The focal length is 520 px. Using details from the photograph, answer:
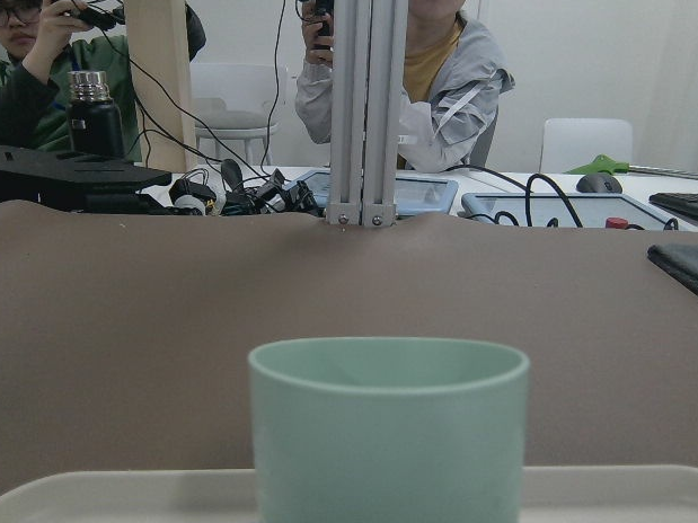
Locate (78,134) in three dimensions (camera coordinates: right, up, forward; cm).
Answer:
(-38.0, 17.8, 73.4)

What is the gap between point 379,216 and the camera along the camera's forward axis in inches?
20.01

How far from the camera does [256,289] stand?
1.269 feet

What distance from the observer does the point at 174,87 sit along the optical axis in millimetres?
1085

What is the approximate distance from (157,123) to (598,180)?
0.909 m

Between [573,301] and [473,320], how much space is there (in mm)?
88

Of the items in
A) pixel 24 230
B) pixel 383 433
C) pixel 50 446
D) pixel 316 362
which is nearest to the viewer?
pixel 383 433

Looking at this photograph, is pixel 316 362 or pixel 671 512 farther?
pixel 671 512

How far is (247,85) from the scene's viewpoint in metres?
2.309

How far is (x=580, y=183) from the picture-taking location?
1.080m

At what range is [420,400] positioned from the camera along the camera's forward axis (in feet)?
0.381

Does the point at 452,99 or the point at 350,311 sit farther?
the point at 452,99

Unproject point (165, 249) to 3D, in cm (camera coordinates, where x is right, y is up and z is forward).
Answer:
(-15.9, 1.0, 45.2)

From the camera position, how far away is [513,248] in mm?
481

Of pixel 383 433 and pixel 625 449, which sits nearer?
pixel 383 433

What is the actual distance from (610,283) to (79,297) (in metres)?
0.400

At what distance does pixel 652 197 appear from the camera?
101.4 cm

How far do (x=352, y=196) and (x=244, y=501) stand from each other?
0.341m

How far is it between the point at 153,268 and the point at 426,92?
97.1 centimetres

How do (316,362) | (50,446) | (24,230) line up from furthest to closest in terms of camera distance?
(24,230), (50,446), (316,362)

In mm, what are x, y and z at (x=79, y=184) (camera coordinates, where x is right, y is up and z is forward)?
(-285, 82, 554)

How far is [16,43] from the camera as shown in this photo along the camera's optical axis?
4.581 ft

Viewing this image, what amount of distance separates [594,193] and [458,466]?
1028 millimetres
